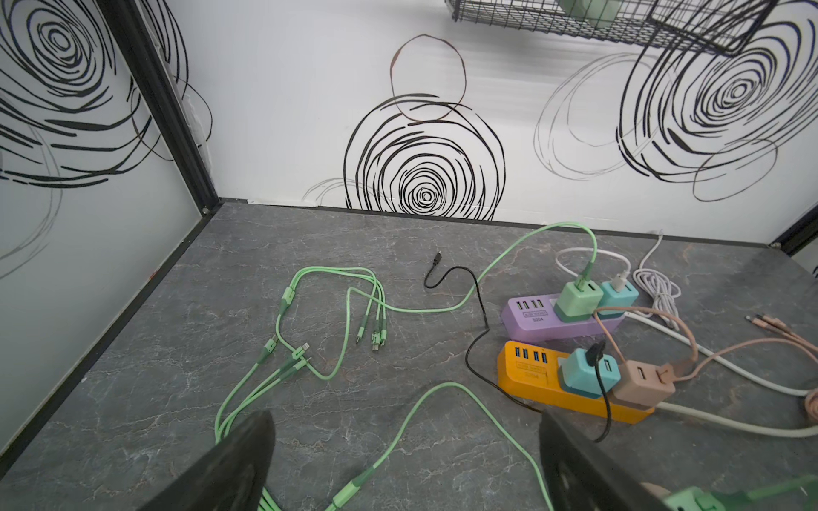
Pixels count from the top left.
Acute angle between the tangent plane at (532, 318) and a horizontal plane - 3 deg
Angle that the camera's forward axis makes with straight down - 47 deg
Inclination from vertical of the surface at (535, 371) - 89 deg
